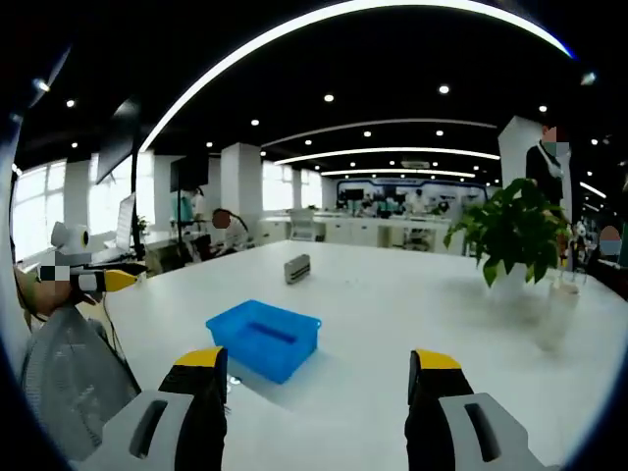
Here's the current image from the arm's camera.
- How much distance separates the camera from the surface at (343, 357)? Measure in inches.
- About 11.9 in from the camera.
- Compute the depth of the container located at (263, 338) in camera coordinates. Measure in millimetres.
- 350 mm or so.
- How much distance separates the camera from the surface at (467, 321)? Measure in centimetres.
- The surface at (467, 321) sits about 35.4 cm away.
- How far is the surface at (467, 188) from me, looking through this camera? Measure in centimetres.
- The camera is 414.7 cm from the surface at (467, 188).
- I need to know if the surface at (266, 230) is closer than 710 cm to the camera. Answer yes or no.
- yes
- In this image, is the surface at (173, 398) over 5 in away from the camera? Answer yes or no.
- no
